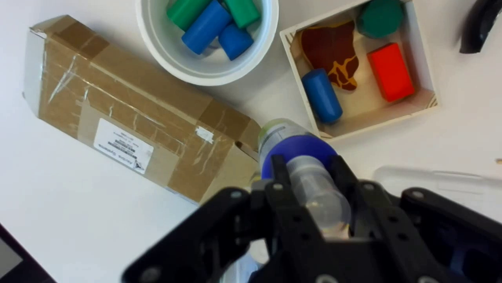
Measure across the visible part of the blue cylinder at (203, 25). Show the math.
True size ~ 2.9 cm
Edges: (197, 19), (216, 36)
Apparent size = sqrt((216 - 197)**2 + (36 - 19)**2) = 25 px
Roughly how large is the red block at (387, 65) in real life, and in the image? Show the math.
True size ~ 6.4 cm
Edges: (381, 47), (400, 98)
Apparent size = sqrt((400 - 381)**2 + (98 - 47)**2) = 54 px
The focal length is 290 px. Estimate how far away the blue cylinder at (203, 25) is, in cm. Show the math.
Depth = focal length * true size / apparent size = 290 * 2.9 / 25 = 33.6 cm
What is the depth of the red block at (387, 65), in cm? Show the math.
Depth = focal length * true size / apparent size = 290 * 6.4 / 54 = 34.4 cm
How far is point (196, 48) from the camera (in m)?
0.343
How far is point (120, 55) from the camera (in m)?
0.345
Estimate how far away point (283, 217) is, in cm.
9.8
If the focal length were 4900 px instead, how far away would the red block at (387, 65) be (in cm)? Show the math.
Depth = focal length * true size / apparent size = 4900 * 6.4 / 54 = 580.7 cm
